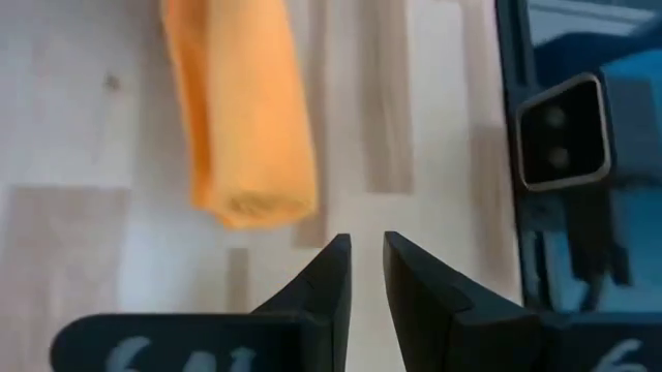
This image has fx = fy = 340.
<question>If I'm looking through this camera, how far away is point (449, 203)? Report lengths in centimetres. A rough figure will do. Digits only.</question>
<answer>17</answer>
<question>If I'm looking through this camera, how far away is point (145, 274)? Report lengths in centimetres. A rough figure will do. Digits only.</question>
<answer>14</answer>
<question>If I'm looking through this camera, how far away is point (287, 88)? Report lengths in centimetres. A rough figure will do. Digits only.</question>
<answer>13</answer>
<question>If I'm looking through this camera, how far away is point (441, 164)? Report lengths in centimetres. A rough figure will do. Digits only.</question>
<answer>17</answer>
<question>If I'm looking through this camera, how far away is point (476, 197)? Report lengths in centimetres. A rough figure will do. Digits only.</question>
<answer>17</answer>
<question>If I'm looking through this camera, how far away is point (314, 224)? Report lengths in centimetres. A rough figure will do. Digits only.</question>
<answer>16</answer>
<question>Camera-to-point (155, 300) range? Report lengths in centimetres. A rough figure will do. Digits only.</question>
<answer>14</answer>
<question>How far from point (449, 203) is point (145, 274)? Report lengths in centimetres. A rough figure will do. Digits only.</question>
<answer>15</answer>
